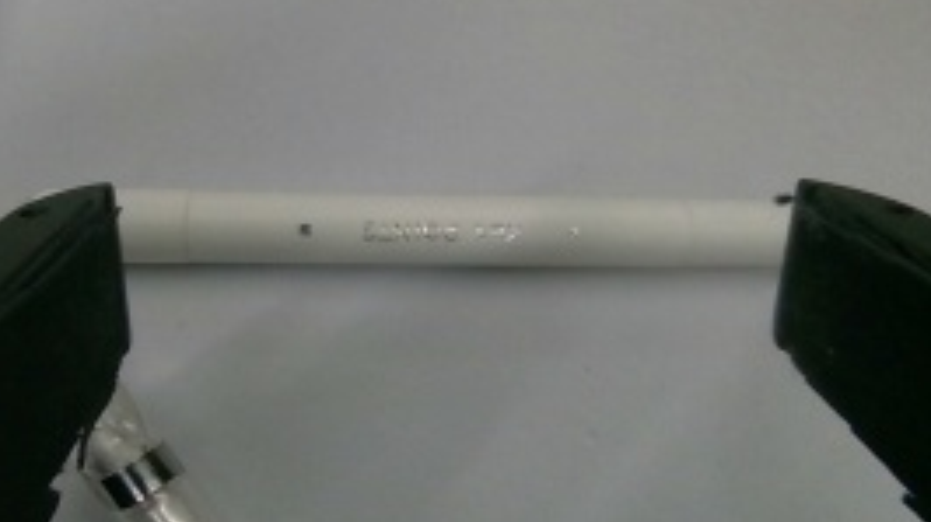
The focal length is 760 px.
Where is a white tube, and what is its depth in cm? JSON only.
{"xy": [229, 229], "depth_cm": 13.5}
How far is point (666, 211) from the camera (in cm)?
14.4
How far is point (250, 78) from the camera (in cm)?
16.1
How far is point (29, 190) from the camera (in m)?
0.14
